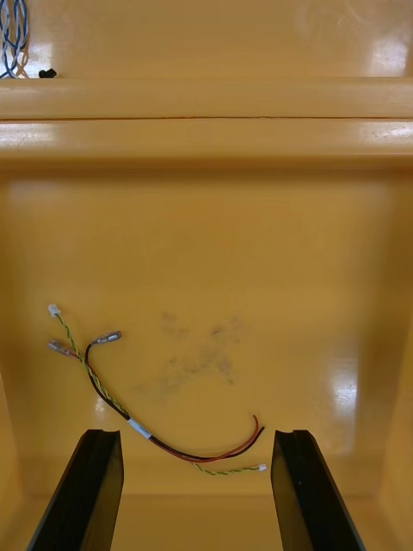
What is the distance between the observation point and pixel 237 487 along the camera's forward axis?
11.04 inches

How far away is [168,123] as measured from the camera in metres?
0.141

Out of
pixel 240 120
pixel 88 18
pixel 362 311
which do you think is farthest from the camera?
pixel 362 311

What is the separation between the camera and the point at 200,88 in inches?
5.38

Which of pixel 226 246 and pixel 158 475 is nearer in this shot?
pixel 226 246

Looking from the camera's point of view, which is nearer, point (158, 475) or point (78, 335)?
point (78, 335)

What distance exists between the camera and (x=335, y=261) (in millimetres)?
224

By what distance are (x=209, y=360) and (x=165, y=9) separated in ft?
0.710

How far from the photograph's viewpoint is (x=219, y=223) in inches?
8.50

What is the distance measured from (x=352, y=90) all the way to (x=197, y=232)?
113 mm

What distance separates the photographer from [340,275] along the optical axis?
22.7cm

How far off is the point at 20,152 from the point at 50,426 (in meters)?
0.211

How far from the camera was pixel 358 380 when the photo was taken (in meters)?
0.251

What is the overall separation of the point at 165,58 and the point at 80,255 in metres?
0.128

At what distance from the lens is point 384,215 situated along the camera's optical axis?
215 millimetres

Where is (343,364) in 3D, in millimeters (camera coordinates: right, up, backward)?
(106, -65, -247)

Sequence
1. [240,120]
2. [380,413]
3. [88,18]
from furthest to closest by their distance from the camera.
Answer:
1. [380,413]
2. [88,18]
3. [240,120]

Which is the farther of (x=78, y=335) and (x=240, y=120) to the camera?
(x=78, y=335)

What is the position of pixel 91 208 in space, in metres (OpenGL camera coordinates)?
(-0.067, 0.042, -0.213)

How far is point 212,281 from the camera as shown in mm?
228

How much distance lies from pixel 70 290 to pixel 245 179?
0.136 m

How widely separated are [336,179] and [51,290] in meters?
0.199

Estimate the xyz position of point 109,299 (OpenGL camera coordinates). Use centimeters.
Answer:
(-6.1, -1.6, -23.1)
